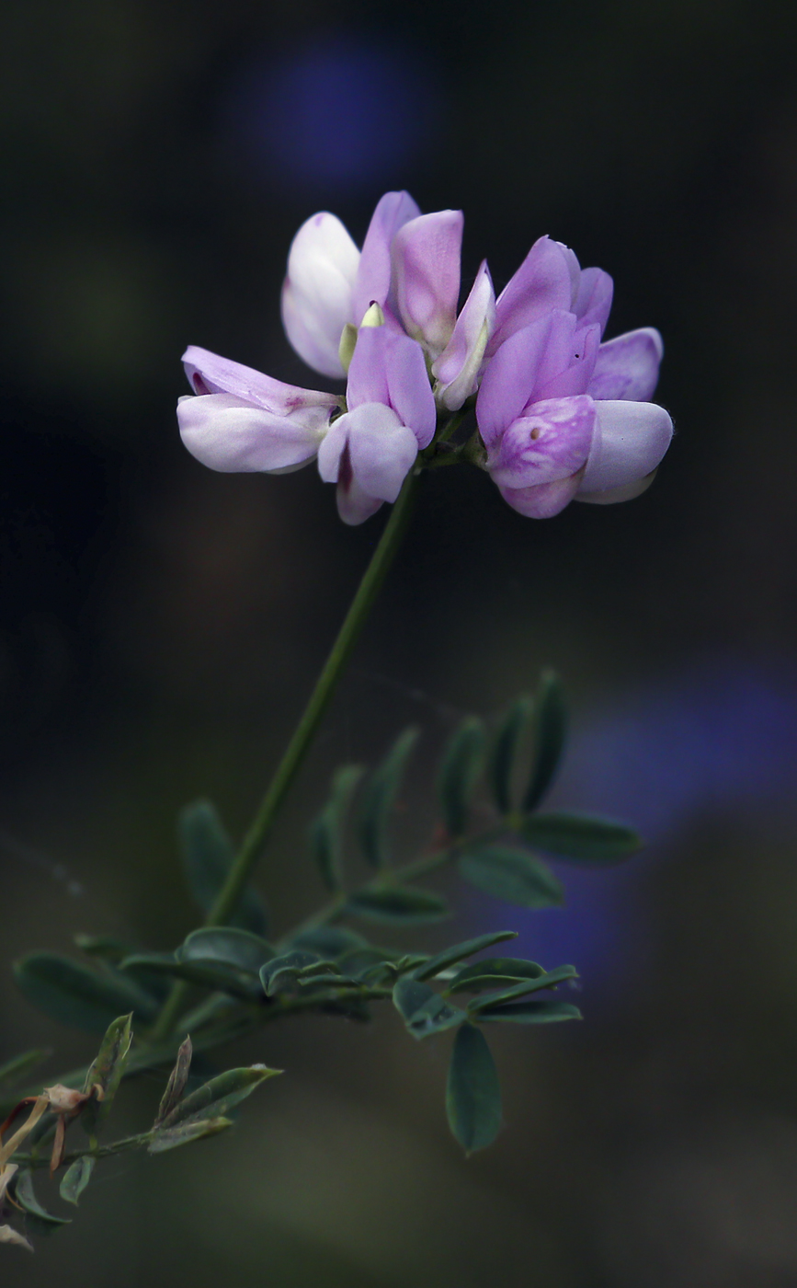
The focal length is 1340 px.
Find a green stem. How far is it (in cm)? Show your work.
Position in the image: (301, 736)
Edges: (157, 1040), (416, 477)
Span in the image = √((416 - 157)² + (1040 - 477)²) = 620 px
Real span ≈ 3.7 cm
Distance = focal length · real span / span in the image = 1340 · 3.7 / 620 = 8.0 cm
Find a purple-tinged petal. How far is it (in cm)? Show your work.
Position in the image: (320, 292)
Edges: (315, 370), (324, 212)
Span in the image = √((324 - 315)² + (370 - 212)²) = 158 px
Real span ≈ 1.0 cm
Distance = focal length · real span / span in the image = 1340 · 1.0 / 158 = 8.5 cm
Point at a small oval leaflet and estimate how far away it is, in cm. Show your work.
Position in the image: (382, 799)
Edges: (369, 862), (404, 730)
Span in the image = √((404 - 369)² + (862 - 730)²) = 137 px
Real span ≈ 1.2 cm
Distance = focal length · real span / span in the image = 1340 · 1.2 / 137 = 11.7 cm
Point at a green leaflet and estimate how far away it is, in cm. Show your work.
Position in the image: (80, 992)
Edges: (15, 972), (154, 1014)
Span in the image = √((154 - 15)² + (1014 - 972)²) = 145 px
Real span ≈ 1.1 cm
Distance = focal length · real span / span in the image = 1340 · 1.1 / 145 = 10.2 cm
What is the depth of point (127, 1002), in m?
0.10
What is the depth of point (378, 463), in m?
0.07
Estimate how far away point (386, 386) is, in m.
0.08
